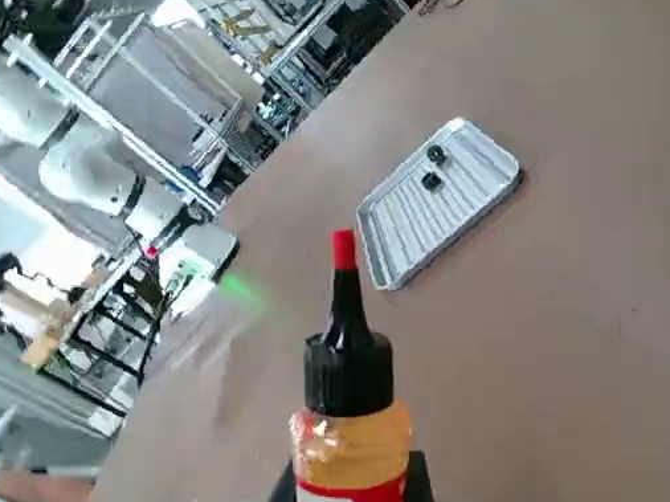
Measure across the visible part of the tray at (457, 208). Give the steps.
Actual size ≈ 20.0 cm
Opposite edges: (365, 258), (494, 143)
Apparent size = sqrt((494 - 365)^2 + (258 - 143)^2) = 173 px
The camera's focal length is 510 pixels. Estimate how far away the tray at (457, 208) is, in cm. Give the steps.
Depth = focal length * actual size / apparent size = 510 * 20.0 / 173 = 59.0 cm
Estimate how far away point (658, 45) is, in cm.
49.4
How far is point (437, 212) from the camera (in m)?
0.587
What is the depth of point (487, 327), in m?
0.412
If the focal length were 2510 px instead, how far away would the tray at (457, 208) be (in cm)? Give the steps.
Depth = focal length * actual size / apparent size = 2510 * 20.0 / 173 = 290.2 cm
